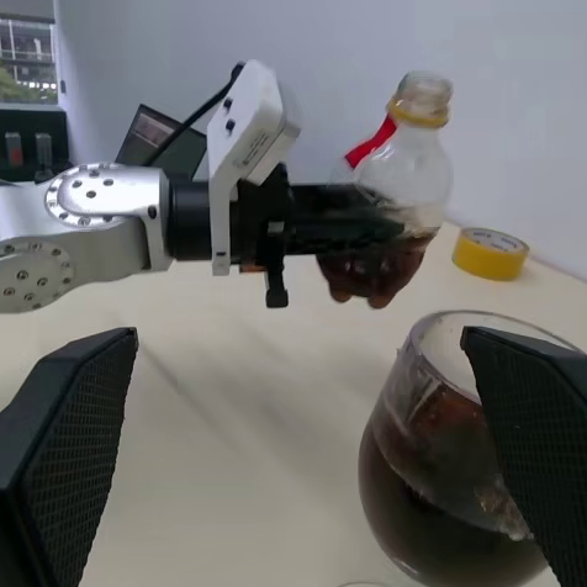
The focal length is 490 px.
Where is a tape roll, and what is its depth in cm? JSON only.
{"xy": [491, 250], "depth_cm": 62.5}
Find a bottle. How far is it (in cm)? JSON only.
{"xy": [400, 184], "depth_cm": 27.1}
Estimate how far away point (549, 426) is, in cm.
7.5
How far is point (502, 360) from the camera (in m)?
0.09
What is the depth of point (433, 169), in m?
0.27
